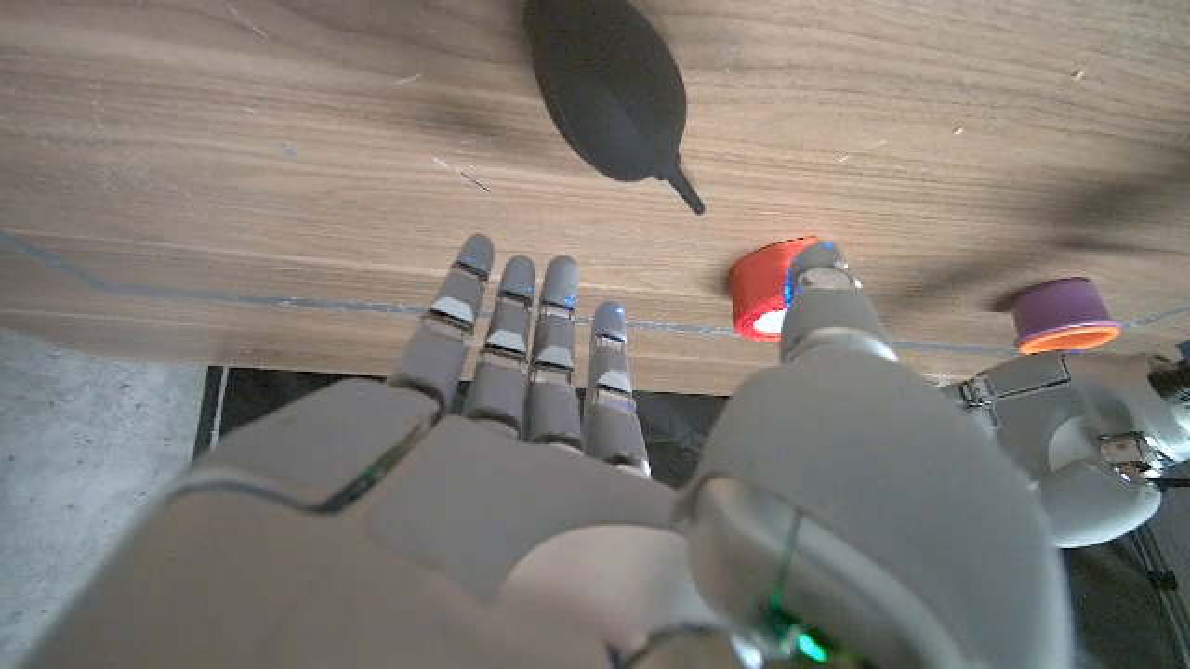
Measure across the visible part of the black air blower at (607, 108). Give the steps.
Physical size ≈ 5.4 cm
Endpoints: (553, 121), (685, 91)
Apparent size = √((685 − 553)² + (121 − 91)²) = 135 px
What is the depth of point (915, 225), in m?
0.292
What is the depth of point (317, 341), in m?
0.510
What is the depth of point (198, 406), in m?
0.758
